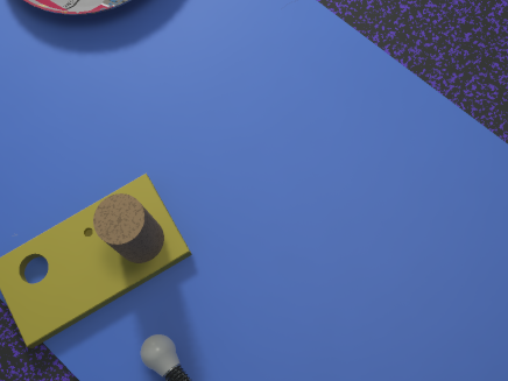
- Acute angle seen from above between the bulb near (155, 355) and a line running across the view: 52°
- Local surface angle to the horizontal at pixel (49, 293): 0°
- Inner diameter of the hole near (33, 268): 2 centimetres
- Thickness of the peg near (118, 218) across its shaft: 3 centimetres
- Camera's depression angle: 72°
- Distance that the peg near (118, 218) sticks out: 5 centimetres
